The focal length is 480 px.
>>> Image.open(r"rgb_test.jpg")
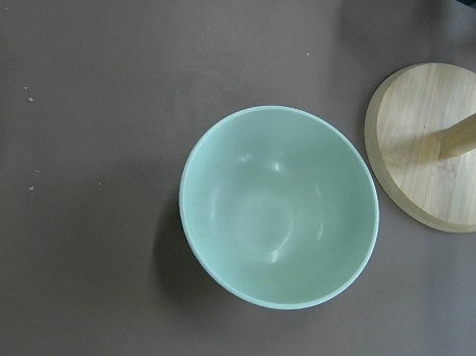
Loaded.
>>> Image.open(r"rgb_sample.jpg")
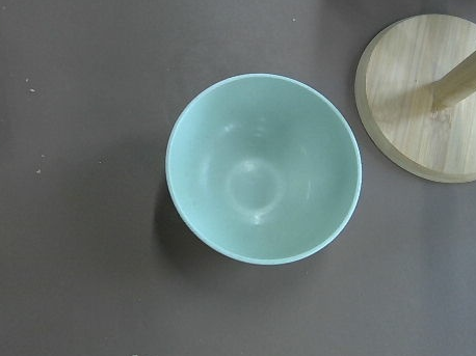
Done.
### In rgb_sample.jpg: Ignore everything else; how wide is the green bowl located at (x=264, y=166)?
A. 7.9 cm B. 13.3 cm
B

